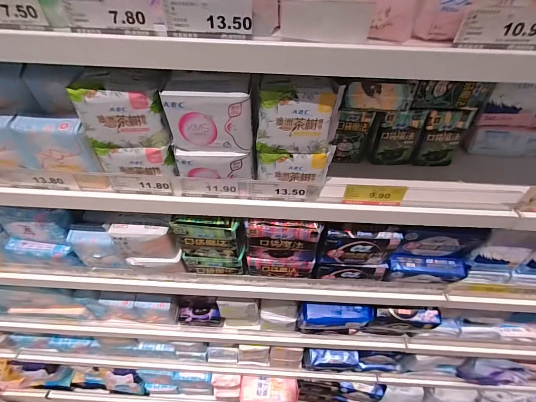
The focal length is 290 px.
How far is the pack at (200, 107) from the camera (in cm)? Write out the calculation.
Edges: (163, 109), (251, 109)
Physical span ≈ 11.6 cm
Span in the image = 251 − 163 = 88 px
Distance from the camera = focal length × physical span ÷ span in the image = 290 × 11.6 ÷ 88 = 38.2 cm
